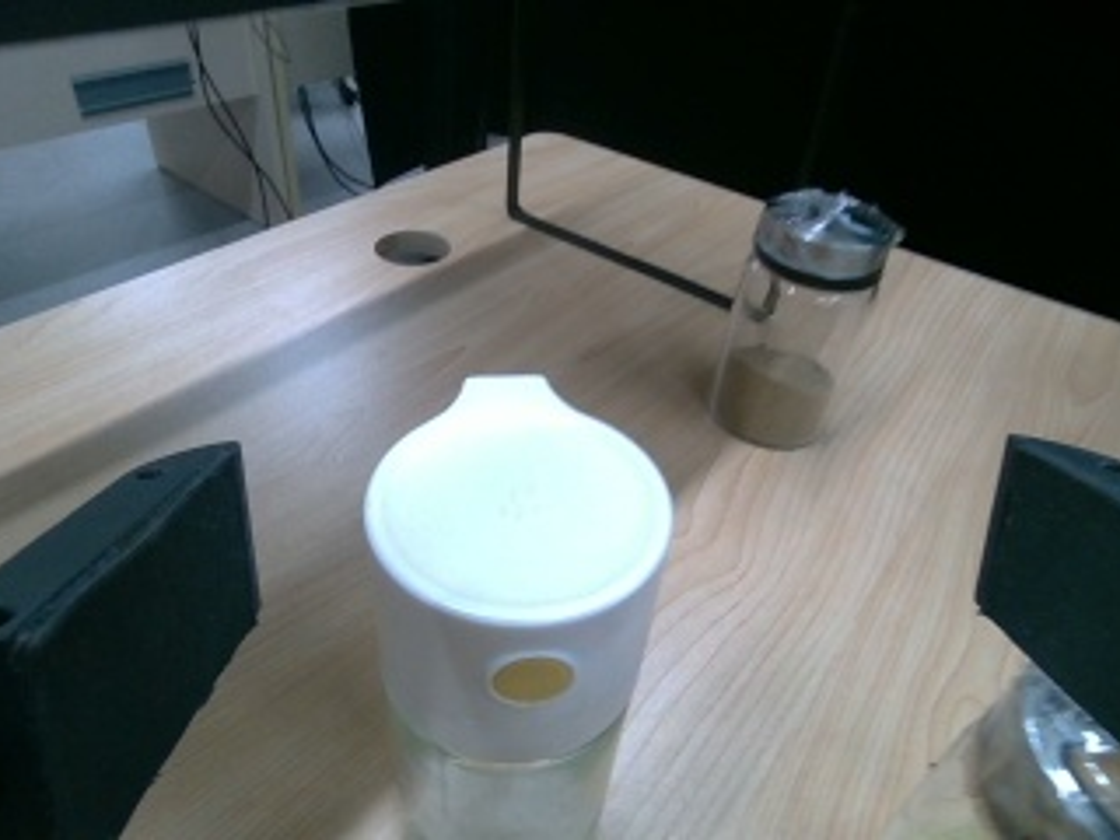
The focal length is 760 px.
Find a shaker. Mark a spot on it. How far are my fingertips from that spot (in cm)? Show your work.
Where the fingertips would meet: at (601, 472), depth ≈ 11.4 cm
Shaker: at (523, 579), depth ≈ 14.8 cm
Ahead = object depth − fingertip depth = 14.8 − 11.4 = 3.4 cm
Right of the fingertips ≈ -1.2 cm
Down from the fingertips ≈ 2.3 cm
Total distance = √(ahead² + right² + down²) = √(3.4² + (-1.2)² + 2.3²) = 4.3 cm
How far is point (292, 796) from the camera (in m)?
0.245
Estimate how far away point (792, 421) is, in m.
0.382
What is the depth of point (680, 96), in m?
1.204
